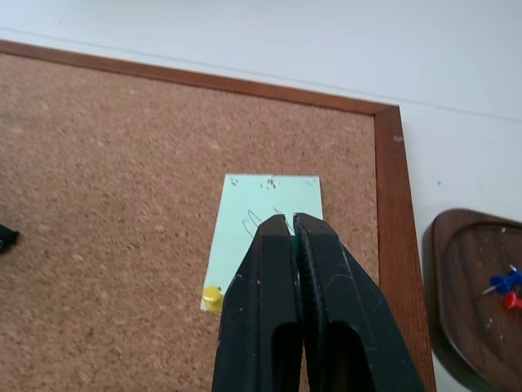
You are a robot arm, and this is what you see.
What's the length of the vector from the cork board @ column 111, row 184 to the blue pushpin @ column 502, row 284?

0.192m

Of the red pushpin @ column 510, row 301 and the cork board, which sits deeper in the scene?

the cork board

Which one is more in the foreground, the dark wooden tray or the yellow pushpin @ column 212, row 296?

the yellow pushpin

